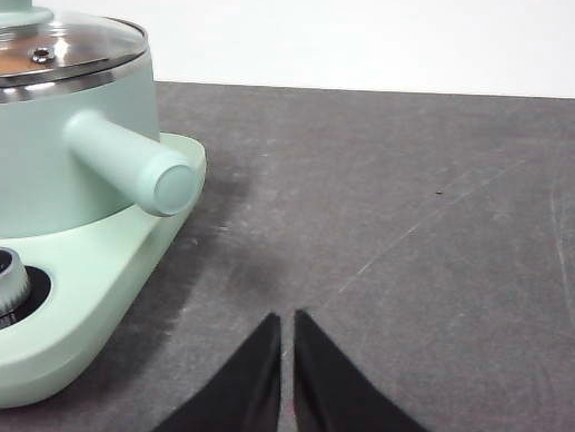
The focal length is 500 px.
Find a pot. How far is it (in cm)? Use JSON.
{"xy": [42, 144], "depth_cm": 26.6}
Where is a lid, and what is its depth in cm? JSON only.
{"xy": [12, 42], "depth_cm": 27.0}
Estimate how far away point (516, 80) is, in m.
0.664
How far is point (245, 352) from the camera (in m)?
0.099
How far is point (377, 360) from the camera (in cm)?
28.4
